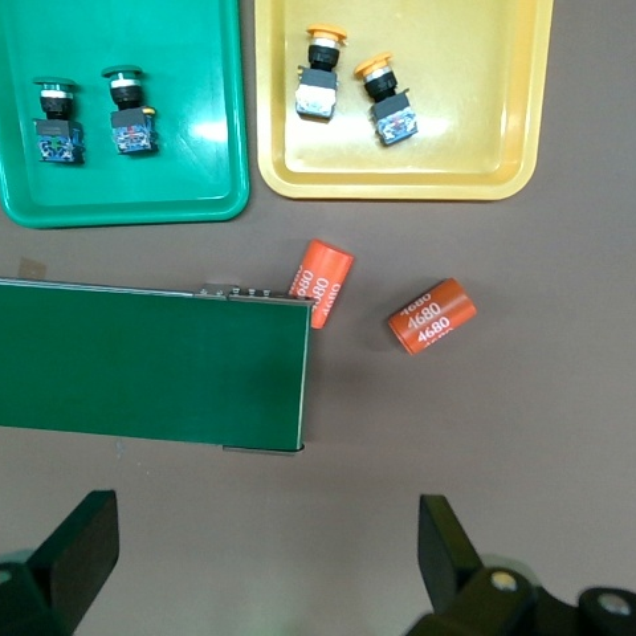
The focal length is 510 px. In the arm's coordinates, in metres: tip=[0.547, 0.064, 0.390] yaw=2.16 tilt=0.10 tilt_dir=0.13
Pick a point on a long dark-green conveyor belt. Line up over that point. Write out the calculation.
Long dark-green conveyor belt: pixel (93, 358)
Going straight down, the gripper lands at: (307, 312)
Error right in the image ≈ -0.208 m
Error up in the image ≈ -0.044 m
Image right, in the arm's axes = (cos(yaw), sin(yaw)) = (cos(2.16), sin(2.16)) = (-0.556, 0.831)
Image up, in the arm's axes = (-sin(yaw), cos(yaw)) = (-0.831, -0.556)
Move = error right × image right + error up × image up = -0.208 × (-0.556, 0.831) + (-0.044) × (-0.831, -0.556) = (0.152, -0.148) m
Goal = tip + move = (0.547, 0.064) + (0.152, -0.148) = (0.699, -0.084) m
Length of the move = √(0.152² + (-0.148)²) = 0.212 m
Lined up already (within 0.02 m)? 0.212 ≥ 0.02, so no
